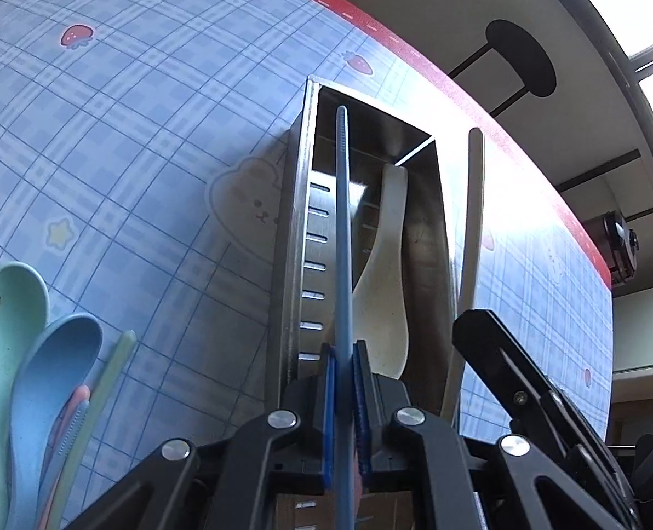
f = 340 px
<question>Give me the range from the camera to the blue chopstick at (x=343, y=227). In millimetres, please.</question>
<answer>around 137 millimetres</answer>
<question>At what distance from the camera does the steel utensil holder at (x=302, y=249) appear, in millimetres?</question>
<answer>around 133 millimetres</answer>
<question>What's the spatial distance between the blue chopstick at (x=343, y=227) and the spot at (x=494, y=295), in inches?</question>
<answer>around 7 inches</answer>
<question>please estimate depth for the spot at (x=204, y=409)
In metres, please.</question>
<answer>around 0.13 metres</answer>
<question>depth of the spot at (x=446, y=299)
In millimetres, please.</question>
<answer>around 168 millimetres</answer>
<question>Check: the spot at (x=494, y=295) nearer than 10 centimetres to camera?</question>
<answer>no</answer>
